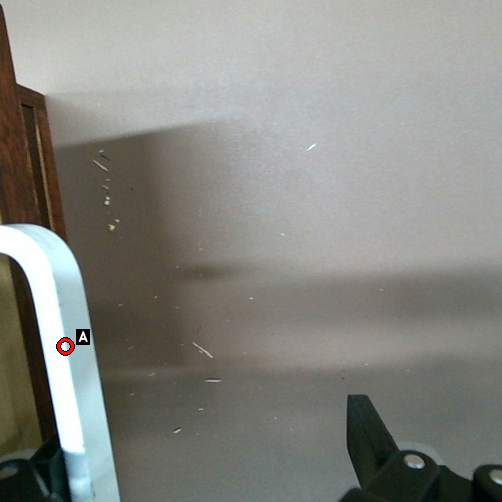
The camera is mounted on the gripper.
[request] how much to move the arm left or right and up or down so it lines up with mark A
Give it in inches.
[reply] 1.6 inches left and 1.7 inches up
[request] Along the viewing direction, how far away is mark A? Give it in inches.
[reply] Around 4.3 inches
